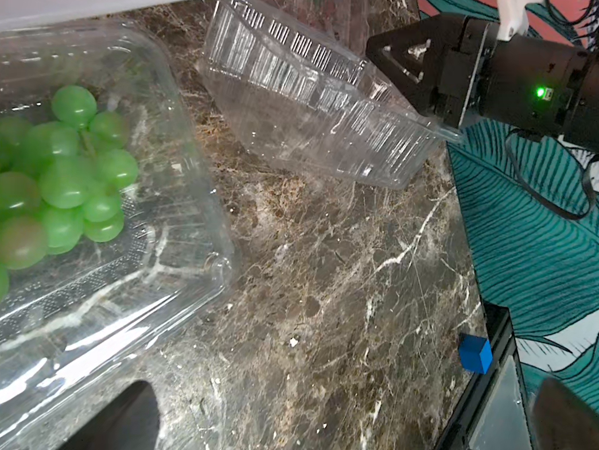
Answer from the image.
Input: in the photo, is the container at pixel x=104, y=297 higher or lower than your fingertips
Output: Higher
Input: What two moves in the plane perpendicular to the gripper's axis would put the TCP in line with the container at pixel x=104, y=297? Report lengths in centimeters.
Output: Left by 13.1 cm and down by 6.3 cm
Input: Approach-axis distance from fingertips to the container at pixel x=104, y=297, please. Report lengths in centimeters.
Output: ~10.2 cm
